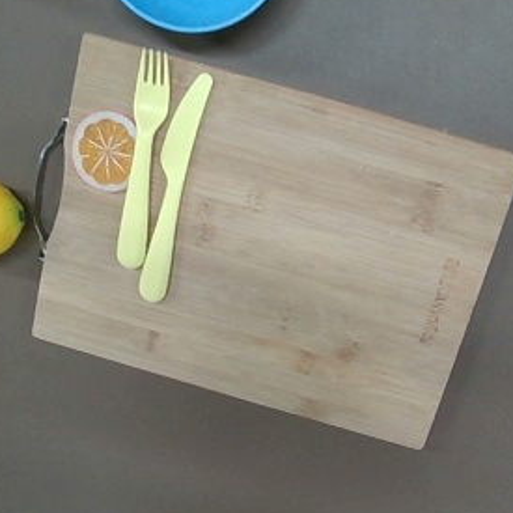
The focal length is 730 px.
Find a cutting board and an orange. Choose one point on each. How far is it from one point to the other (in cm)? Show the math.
Cutting board: pixel (342, 226), depth ≈ 53.7 cm
Orange: pixel (105, 135), depth ≈ 53.1 cm
Difference in the image plane ≈ 18.7 cm
Depth difference = 53.7 - 53.1 = 0.6 cm
Straight-line distance = sqrt(difference in the image plane^2 + depth difference^2) = sqrt(18.7^2 + 0.6^2) = 18.7 cm
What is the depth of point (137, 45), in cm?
52.6
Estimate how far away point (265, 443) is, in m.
0.60
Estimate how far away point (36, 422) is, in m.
0.62
